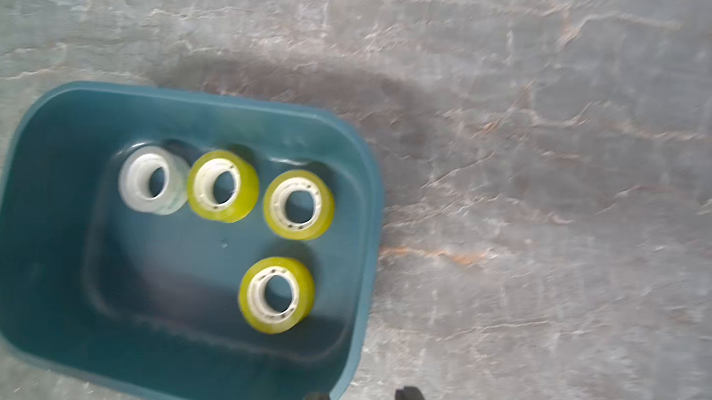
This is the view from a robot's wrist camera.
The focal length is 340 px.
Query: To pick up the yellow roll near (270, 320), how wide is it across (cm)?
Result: 5.3
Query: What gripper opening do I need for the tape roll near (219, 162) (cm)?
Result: 5.2
